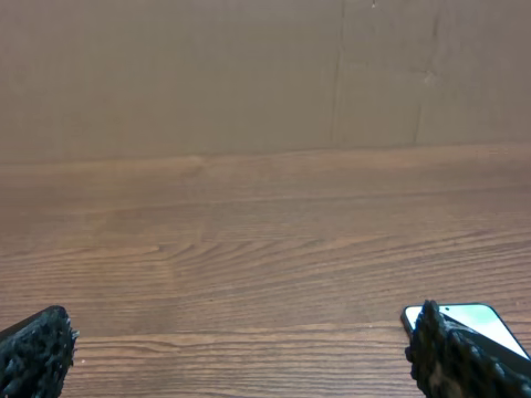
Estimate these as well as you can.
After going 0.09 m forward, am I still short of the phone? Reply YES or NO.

YES

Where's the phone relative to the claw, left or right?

right

